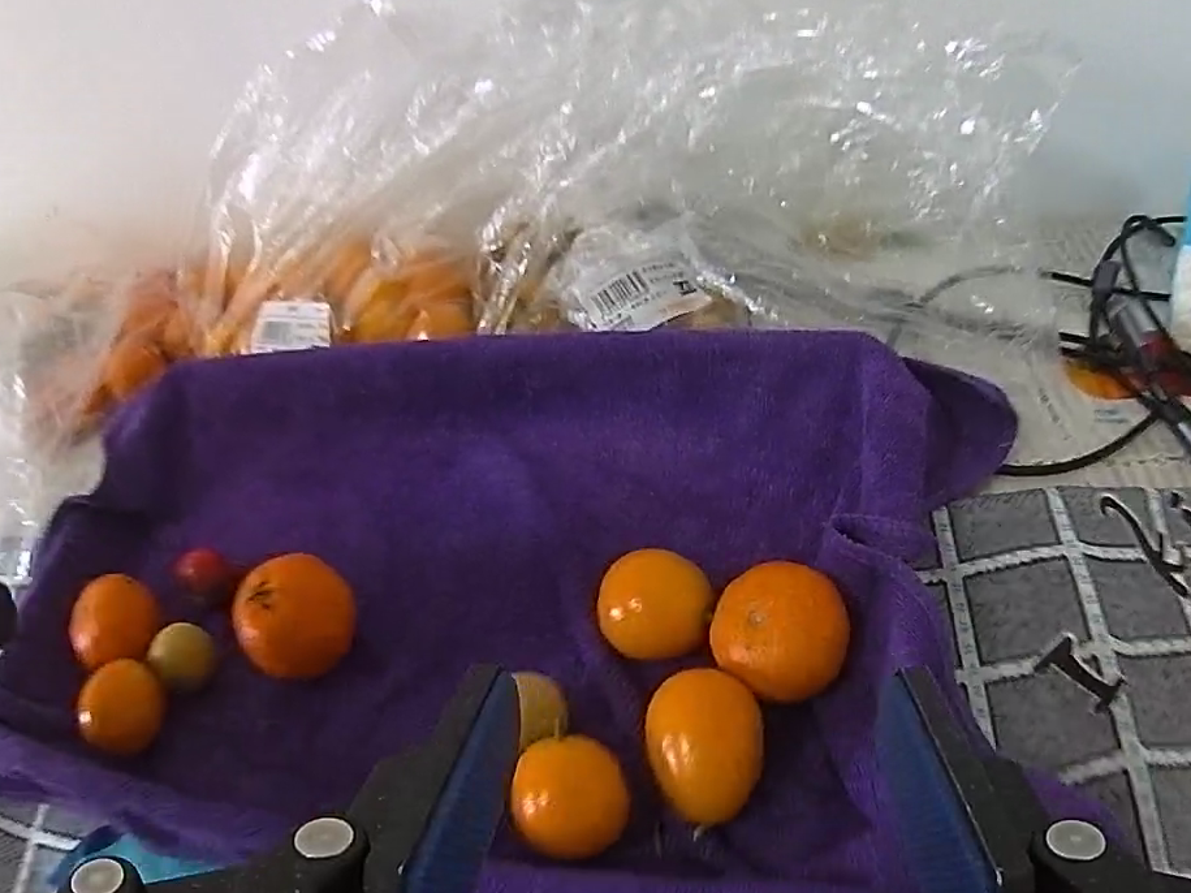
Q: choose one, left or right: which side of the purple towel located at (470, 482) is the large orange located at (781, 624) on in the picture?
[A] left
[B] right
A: [B]
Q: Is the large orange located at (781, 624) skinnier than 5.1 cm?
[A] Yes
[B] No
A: [A]
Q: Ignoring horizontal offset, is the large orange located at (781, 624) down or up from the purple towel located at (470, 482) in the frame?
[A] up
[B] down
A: [B]
